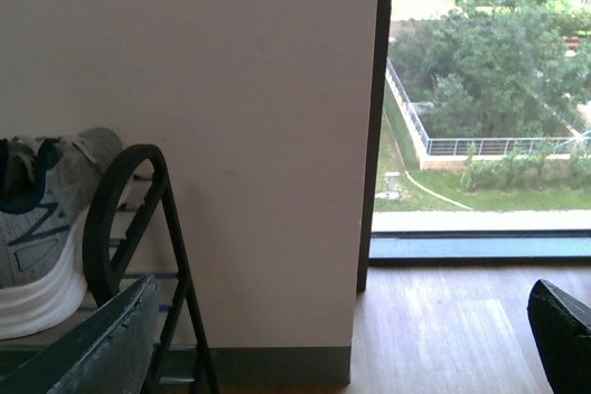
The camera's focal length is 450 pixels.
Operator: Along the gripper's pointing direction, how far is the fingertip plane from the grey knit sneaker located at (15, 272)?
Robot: Roughly 181 mm
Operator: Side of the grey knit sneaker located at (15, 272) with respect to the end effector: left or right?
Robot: Left
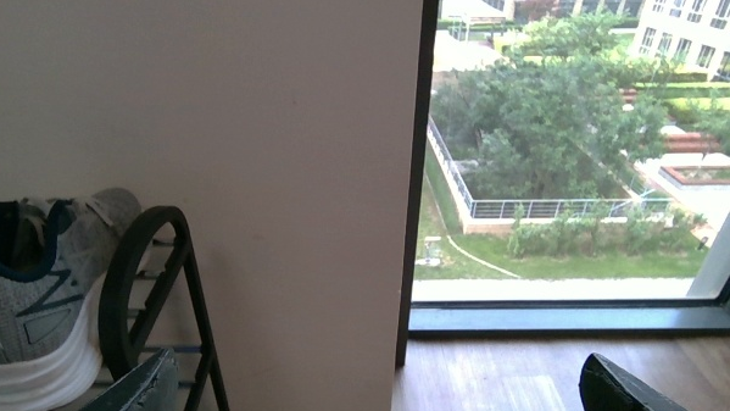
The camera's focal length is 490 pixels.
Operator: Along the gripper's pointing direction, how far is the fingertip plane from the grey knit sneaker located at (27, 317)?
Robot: Roughly 189 mm
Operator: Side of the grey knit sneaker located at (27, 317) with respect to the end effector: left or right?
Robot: Left
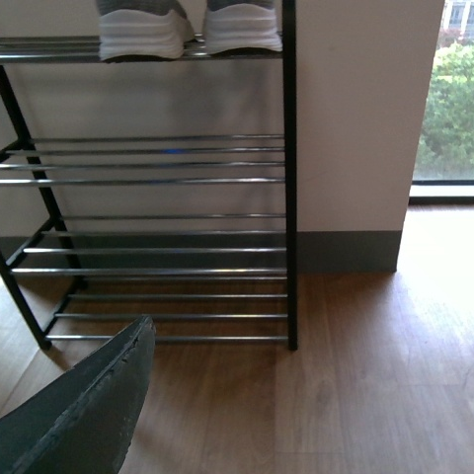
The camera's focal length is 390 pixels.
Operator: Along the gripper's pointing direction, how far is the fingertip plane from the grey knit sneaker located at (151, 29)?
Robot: Roughly 404 mm
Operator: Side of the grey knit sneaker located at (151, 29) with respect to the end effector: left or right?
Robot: Left
